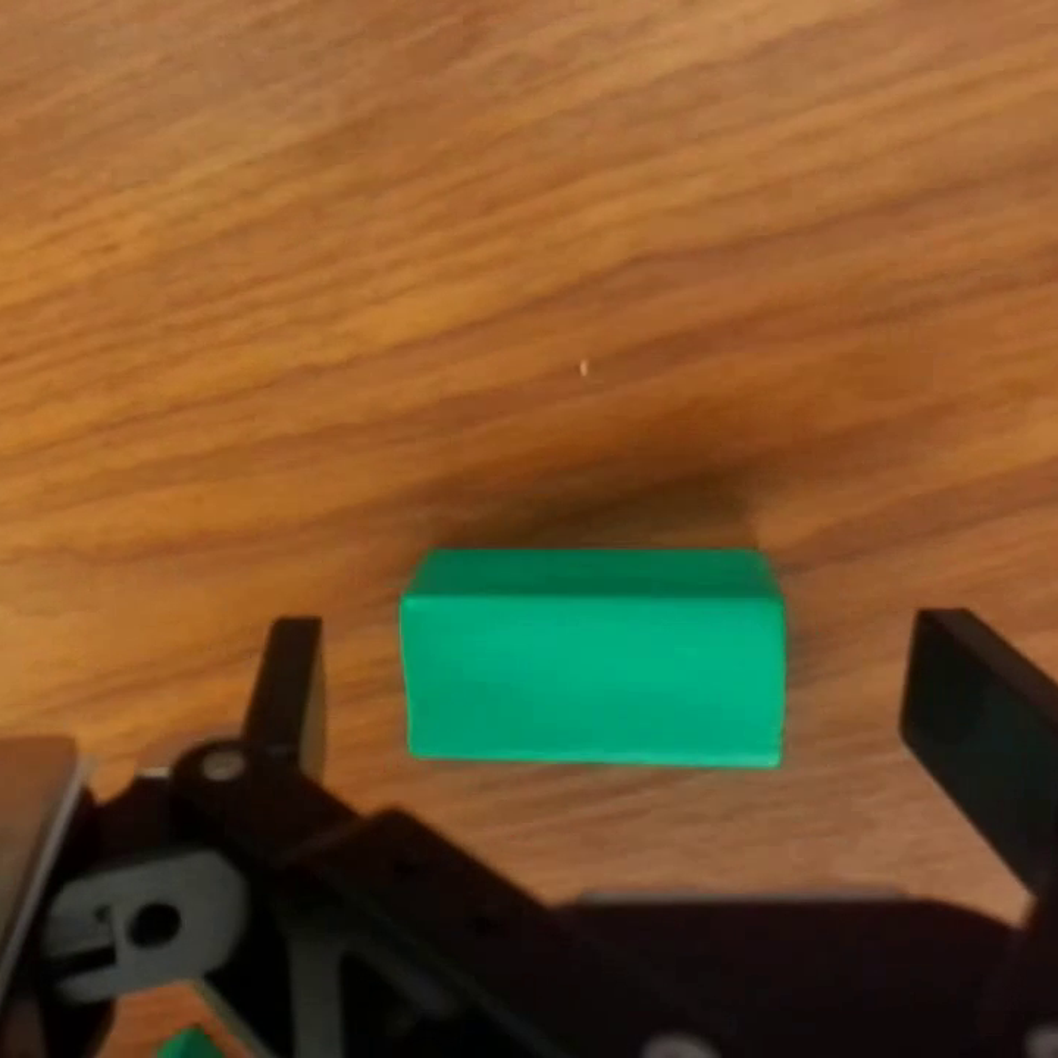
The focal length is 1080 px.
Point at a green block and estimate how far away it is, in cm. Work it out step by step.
Location: (592, 676)
Endpoints: (401, 659), (785, 659)
Size in pixels = 785 - 401 = 384 px
Real size ~ 5.9 cm
Depth = focal length * real size / size in pixels = 1080 * 5.9 / 384 = 16.6 cm
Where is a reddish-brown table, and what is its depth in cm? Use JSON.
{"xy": [88, 294], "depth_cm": 19.9}
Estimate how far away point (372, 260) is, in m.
0.188
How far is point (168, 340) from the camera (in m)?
0.199
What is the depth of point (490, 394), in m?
0.191
